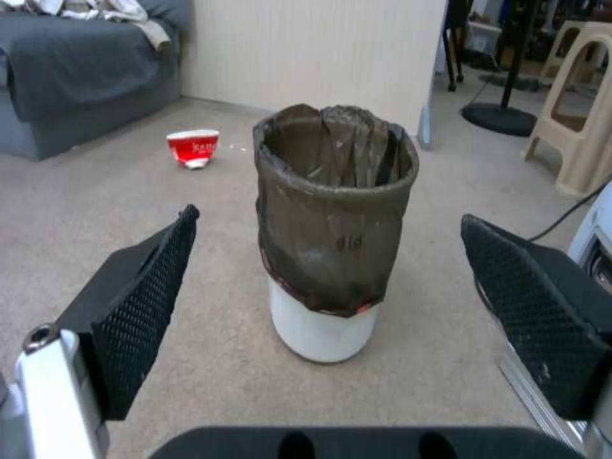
**Report the depth value at the point at x=280, y=89. Measure in feet. Roughly is fine. Say it as you would aloud.**
five feet

**Report the depth value at the point at x=327, y=65. Measure in feet. Roughly is fine. Say it as you would aloud.**
four feet

**Report the depth value at the point at x=532, y=199. Measure in feet. Roughly is fine. Say it as you would aloud.**
three feet

**Report the depth value at the point at x=444, y=87. Measure in feet. Roughly is fine. Say it as you would aloud.**
seven feet

**Report the depth value at the point at x=509, y=39. Measure in feet. Roughly is fine. Say it as you would aloud.**
ten feet

**Report the depth value at the point at x=429, y=113. Measure in feet. Roughly is fine. Say it as you would aloud.**
four feet

**I want to know how far the point at x=243, y=162 is from the camera. Measure in feet. Roughly is fine. Say it as you would aloud.**
three feet

**Not the pixel distance, the real one: how far is the trash can at pixel x=335, y=230 from the point at x=280, y=89 (feet)? Roughly is fine. Say it as you would aloud.**
four feet

